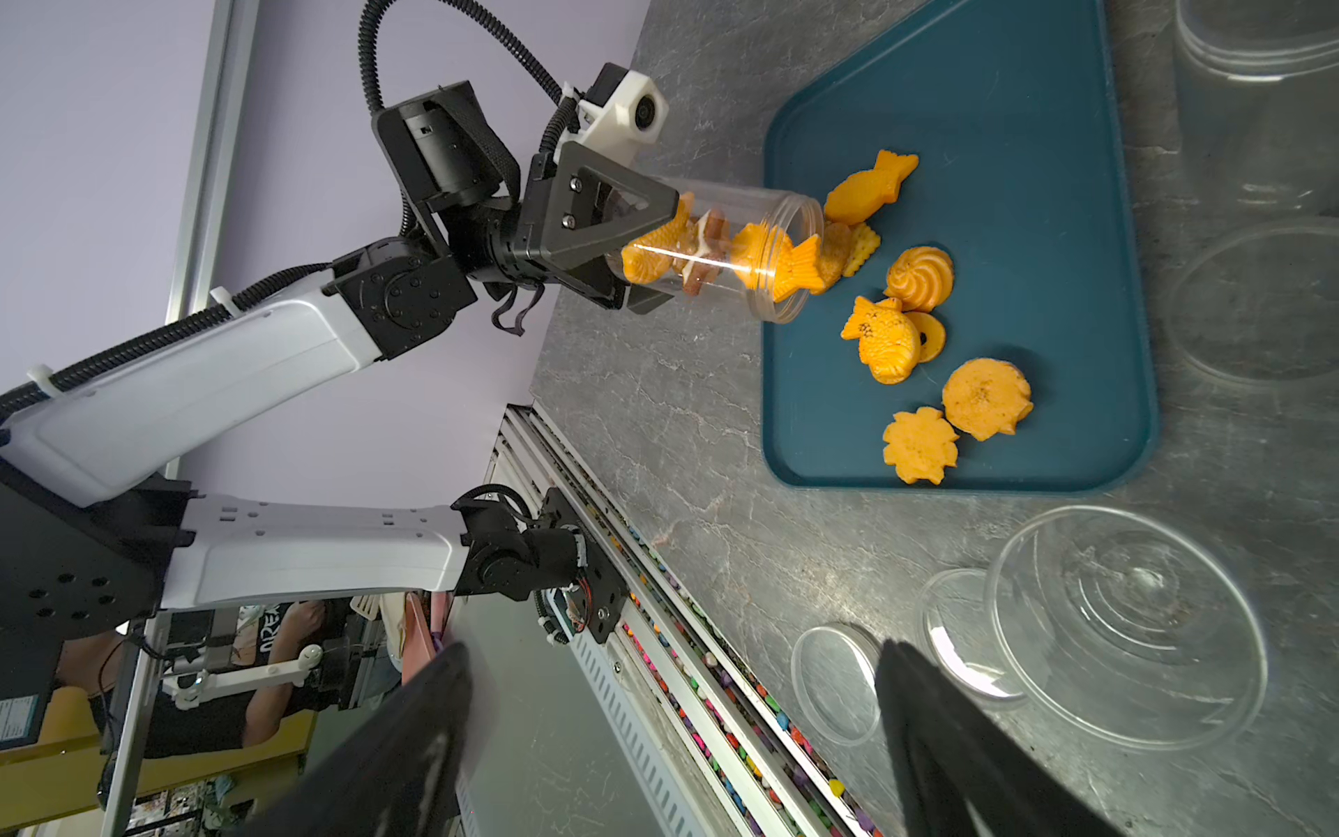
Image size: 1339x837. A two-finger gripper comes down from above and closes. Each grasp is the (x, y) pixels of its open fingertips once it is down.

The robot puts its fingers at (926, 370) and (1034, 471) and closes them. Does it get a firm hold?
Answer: No

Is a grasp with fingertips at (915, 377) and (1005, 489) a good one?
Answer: No

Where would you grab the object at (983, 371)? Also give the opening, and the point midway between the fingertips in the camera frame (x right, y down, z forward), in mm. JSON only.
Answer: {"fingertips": [[932, 391], [993, 460]], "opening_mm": 50, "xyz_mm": [169, 9, 276]}

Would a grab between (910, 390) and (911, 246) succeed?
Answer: Yes

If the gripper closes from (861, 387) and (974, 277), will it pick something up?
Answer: Yes

